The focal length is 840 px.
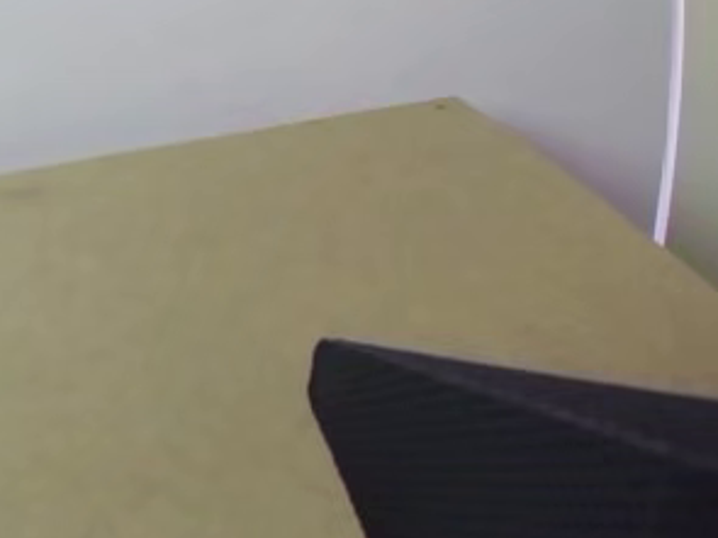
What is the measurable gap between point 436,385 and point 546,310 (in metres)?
0.284

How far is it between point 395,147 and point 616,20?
297mm

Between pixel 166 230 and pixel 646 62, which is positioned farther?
pixel 646 62

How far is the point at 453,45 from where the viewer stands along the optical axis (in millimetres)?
635

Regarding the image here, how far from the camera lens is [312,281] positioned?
1.281 ft

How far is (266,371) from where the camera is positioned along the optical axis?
13.05 inches

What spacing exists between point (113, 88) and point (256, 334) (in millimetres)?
278

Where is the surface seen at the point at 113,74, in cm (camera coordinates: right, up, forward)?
(-16.7, 13.4, 54.6)

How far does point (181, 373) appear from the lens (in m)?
0.332

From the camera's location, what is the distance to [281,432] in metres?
0.301

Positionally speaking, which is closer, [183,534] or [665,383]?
[183,534]

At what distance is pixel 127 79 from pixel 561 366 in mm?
371

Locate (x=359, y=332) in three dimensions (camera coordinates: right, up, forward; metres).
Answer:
(0.001, -0.026, 0.354)

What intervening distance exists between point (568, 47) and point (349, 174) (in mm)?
292

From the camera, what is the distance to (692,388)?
1.005 feet

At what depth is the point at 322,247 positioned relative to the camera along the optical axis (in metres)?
0.418

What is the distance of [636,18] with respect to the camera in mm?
695

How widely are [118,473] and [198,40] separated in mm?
363

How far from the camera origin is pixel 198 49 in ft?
1.841

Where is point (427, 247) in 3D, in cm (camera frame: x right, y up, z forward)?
(3.4, 1.0, 41.3)

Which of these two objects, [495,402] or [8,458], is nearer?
[495,402]

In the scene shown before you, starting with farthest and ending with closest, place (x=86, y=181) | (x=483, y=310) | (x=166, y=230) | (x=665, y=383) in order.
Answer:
(x=86, y=181), (x=166, y=230), (x=483, y=310), (x=665, y=383)

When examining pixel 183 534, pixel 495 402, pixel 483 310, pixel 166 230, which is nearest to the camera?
pixel 495 402
